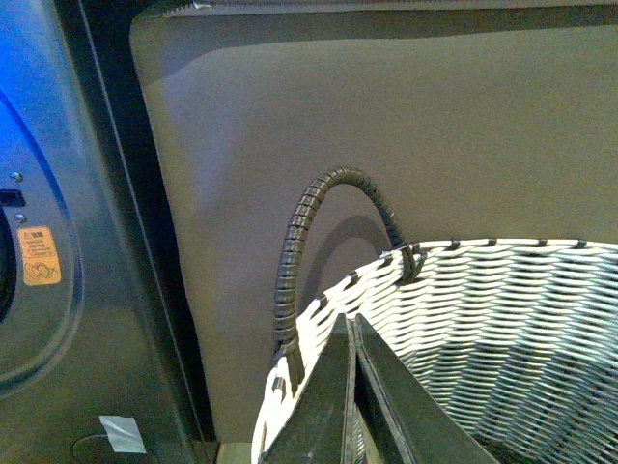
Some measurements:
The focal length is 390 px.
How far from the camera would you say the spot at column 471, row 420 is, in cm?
43.6 cm

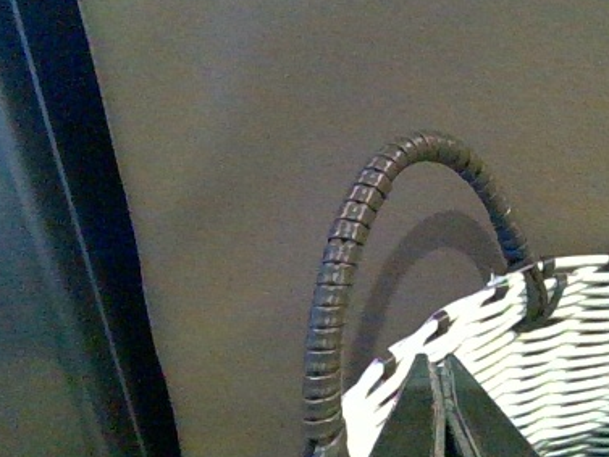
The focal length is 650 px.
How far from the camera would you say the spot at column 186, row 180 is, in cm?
31.8 cm

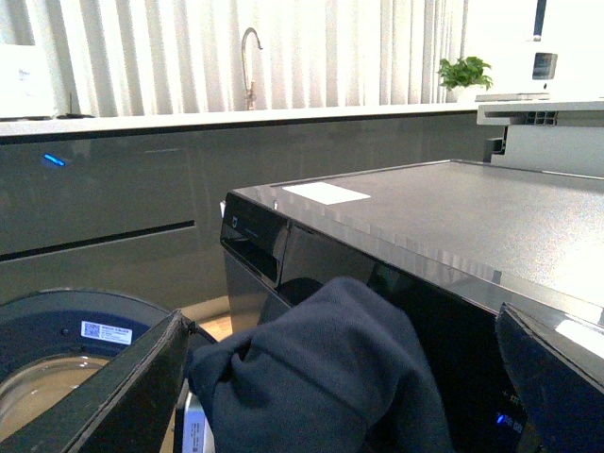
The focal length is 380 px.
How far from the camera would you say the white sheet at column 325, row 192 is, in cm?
57.5 cm

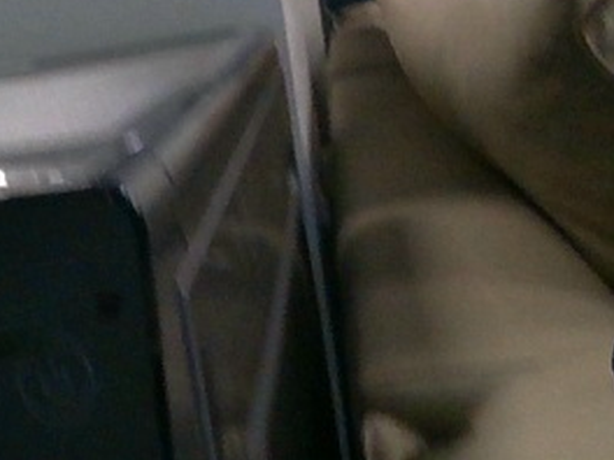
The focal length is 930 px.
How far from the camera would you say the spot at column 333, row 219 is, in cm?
81.4 cm

